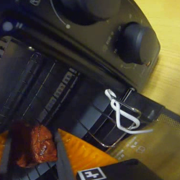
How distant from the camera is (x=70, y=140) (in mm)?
128

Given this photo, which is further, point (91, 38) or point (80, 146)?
point (80, 146)

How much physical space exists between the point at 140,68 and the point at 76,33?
0.089 meters

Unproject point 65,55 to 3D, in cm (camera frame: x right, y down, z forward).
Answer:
(-1.4, -2.3, 8.9)

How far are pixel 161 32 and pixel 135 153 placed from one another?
178 millimetres

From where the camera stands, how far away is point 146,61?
126 mm

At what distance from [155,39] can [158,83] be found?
0.075 m

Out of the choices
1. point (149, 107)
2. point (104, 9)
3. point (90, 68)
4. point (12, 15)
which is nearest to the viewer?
point (12, 15)

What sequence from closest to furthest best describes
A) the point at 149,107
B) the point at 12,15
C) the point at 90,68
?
the point at 12,15 < the point at 90,68 < the point at 149,107

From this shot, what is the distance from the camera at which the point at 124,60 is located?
0.124 m

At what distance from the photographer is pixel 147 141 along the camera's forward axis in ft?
0.526

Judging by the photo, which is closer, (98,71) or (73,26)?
(73,26)

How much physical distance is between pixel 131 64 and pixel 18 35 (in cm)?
10.0

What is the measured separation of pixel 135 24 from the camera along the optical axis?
0.111 m

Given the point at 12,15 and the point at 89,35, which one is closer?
the point at 12,15

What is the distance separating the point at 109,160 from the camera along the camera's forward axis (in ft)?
0.312

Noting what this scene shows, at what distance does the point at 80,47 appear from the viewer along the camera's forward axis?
0.090m

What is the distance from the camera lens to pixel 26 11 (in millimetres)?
59

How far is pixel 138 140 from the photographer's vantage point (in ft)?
0.541

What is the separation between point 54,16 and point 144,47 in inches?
2.98

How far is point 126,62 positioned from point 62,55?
61 mm

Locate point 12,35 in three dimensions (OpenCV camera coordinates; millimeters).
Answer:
(-35, -29, 62)

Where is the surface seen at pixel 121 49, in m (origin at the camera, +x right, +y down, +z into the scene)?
(0.025, -0.033, 0.115)
